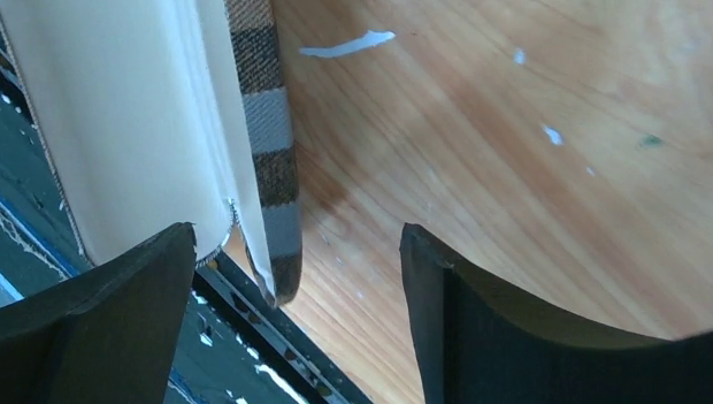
At what distance from the camera does pixel column 581, row 215 appear? Say it as you would aloud.
Sixteen centimetres

Depth reading at pixel column 616, row 35? Say it as you would aloud.
Fourteen centimetres

Work out which of pixel column 626, row 4 and pixel column 138, row 65 is closer to the camera.
Pixel column 626, row 4

Is pixel column 124, row 70 less than 40 centimetres out from the lens? True or false?
True

How far are pixel column 616, row 35 and pixel column 124, row 70 from each other? Say it as you would aloud.
Sixteen centimetres

